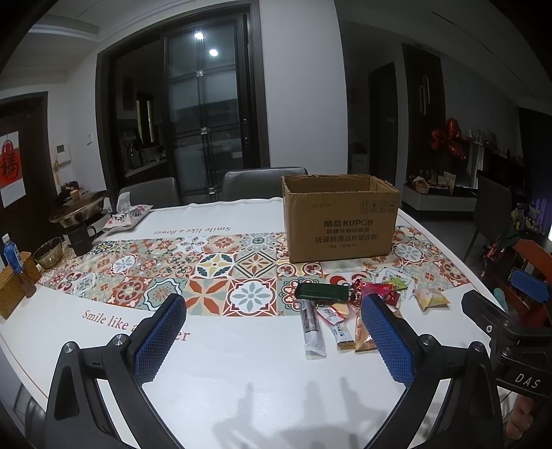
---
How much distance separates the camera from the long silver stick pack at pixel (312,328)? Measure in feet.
0.9 ft.

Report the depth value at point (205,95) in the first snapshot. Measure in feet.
4.4 ft.

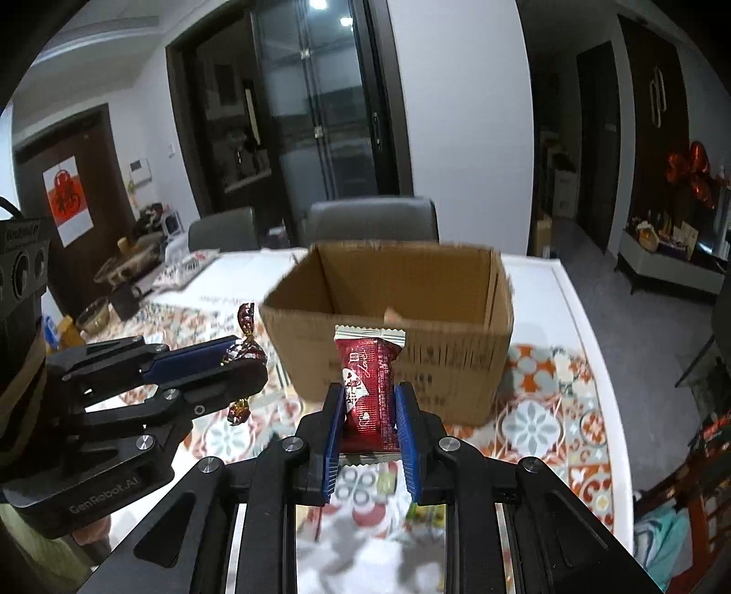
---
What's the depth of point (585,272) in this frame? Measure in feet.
5.7 ft.

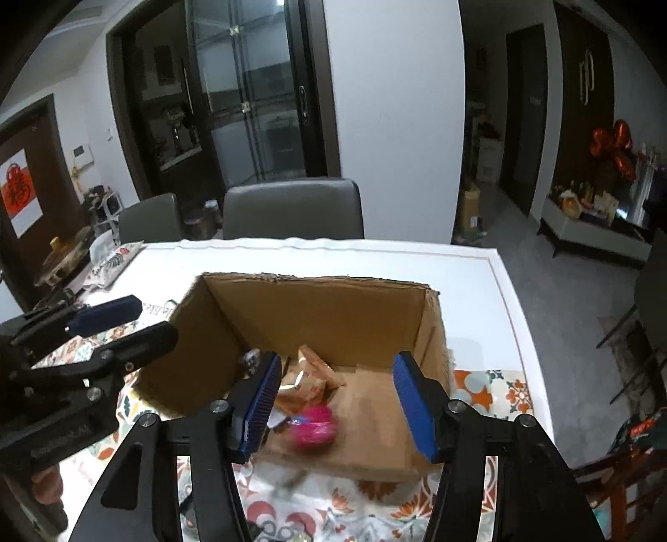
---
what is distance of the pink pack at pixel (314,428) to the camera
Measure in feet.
0.7 ft.

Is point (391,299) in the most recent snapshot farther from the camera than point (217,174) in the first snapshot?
No.

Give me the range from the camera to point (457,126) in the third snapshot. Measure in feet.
3.0 ft.

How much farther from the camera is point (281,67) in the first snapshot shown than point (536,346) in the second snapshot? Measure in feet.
2.6 ft.

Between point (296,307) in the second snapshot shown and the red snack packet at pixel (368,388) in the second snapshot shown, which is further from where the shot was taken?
Point (296,307) in the second snapshot shown.

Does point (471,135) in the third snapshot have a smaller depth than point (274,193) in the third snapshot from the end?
No.

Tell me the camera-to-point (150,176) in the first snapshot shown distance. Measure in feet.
7.7 ft.

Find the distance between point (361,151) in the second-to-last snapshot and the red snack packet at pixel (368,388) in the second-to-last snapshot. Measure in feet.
5.0 ft.

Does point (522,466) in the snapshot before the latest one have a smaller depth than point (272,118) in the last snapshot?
Yes.

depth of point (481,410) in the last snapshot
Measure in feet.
0.8 ft.

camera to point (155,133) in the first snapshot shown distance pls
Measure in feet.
10.5 ft.

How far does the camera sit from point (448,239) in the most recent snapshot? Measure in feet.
4.3 ft.

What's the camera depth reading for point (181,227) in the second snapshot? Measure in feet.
6.2 ft.

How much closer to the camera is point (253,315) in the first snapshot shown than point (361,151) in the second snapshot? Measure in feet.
3.3 ft.

